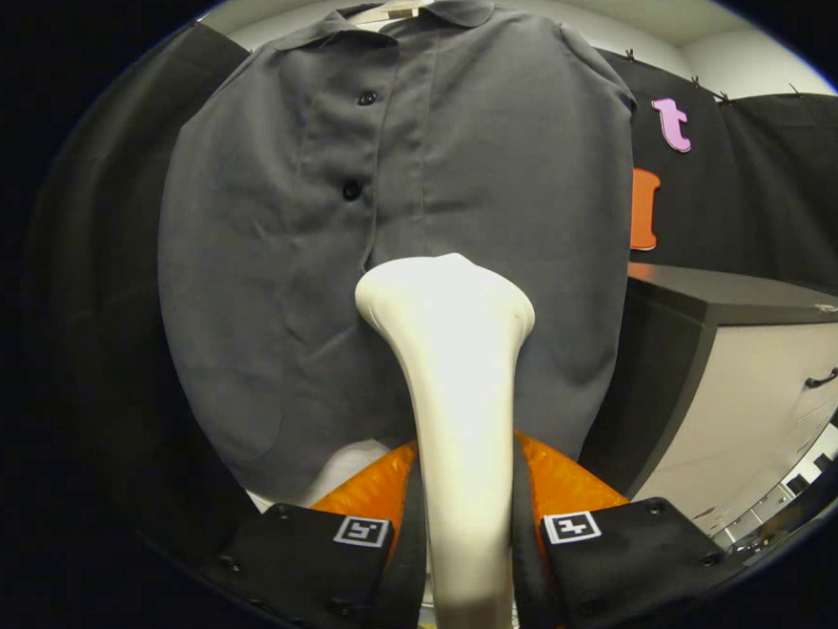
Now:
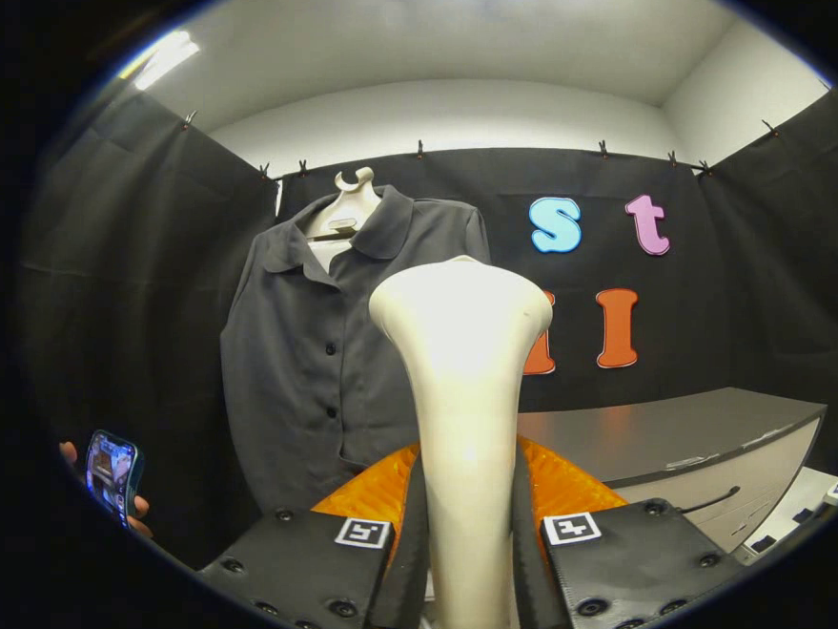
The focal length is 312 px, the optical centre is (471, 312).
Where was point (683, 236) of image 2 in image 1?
[703, 145]
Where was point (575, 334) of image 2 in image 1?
hidden
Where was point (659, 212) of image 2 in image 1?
[682, 116]
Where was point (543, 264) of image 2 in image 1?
hidden
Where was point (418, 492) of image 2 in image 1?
on the gripper
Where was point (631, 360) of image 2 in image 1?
[651, 244]
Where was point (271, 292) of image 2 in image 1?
[277, 68]
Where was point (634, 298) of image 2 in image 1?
[657, 183]
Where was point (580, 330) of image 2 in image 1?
hidden
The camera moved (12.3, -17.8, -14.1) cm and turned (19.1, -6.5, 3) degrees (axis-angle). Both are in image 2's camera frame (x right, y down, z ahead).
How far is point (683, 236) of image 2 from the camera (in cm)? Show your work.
Match in image 1: (703, 145)
Lens distortion: too large to triangulate
Depth: about 109.2 cm
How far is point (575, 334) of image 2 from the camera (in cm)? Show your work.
Match in image 1: hidden, so can't triangulate
Depth: about 107.6 cm
